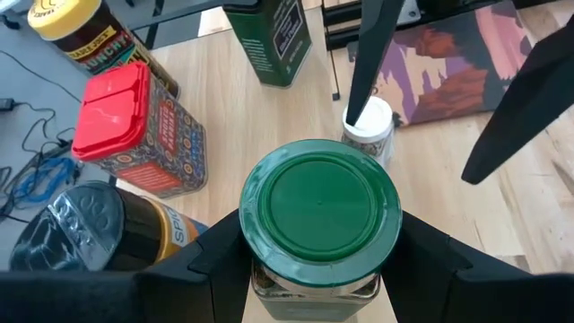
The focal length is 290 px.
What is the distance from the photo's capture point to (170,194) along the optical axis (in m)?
0.23

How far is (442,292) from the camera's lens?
0.204 feet

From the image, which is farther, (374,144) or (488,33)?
(488,33)

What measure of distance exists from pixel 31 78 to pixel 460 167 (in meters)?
2.74

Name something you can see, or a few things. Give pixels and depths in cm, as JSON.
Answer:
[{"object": "red tin", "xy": [134, 130], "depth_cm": 16.4}, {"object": "yellow-lidded jar", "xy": [77, 32], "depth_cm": 19.3}, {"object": "dark green tin", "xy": [268, 36], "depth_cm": 20.6}, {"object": "green-lidded spice jar", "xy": [320, 208], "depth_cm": 7.7}]

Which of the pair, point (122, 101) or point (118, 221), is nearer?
point (118, 221)

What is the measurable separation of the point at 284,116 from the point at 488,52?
1.000ft

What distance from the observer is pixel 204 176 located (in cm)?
23.0

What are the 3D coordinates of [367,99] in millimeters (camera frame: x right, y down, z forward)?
(34, -28, 125)

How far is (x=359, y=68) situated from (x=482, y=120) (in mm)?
303

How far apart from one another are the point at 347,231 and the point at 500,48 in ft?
1.37

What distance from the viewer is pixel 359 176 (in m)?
0.08

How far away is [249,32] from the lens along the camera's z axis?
8.01 inches

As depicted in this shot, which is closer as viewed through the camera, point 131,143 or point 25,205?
point 131,143

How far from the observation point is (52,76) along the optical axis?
2.00 metres

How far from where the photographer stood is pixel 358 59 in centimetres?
11.8

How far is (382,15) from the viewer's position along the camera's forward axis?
0.363ft

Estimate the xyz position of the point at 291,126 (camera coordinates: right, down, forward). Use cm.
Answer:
(0.1, -3.0, 23.3)
